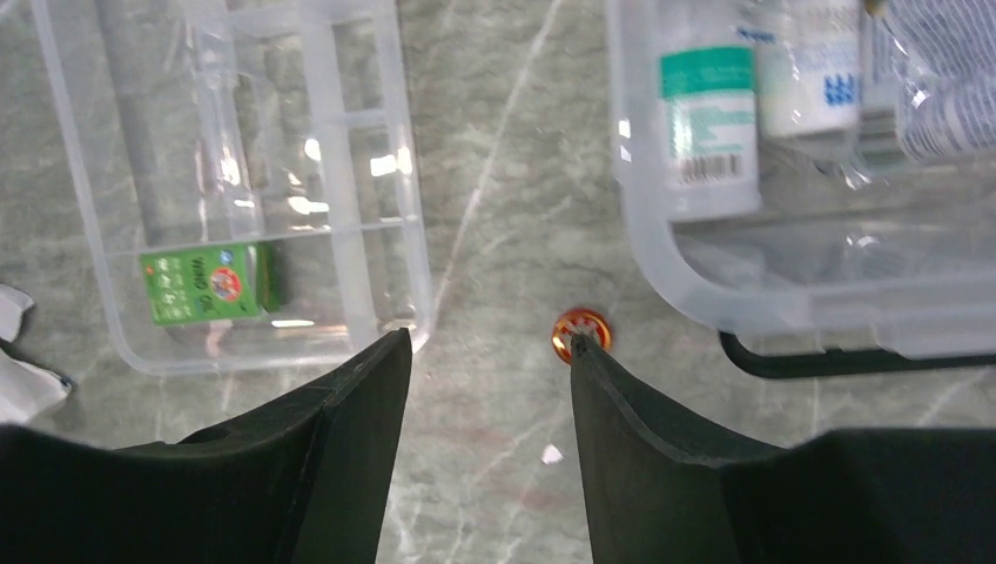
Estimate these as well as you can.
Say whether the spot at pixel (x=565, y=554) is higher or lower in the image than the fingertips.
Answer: lower
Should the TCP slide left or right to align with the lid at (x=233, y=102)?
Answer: left
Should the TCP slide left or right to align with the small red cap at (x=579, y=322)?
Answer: right
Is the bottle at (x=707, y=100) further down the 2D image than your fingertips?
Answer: no
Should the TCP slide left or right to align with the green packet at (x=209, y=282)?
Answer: left
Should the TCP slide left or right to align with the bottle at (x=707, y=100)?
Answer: right
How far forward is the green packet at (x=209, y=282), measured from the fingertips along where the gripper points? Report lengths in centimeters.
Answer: 6.3cm
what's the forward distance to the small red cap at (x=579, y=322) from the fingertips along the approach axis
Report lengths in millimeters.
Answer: 49mm
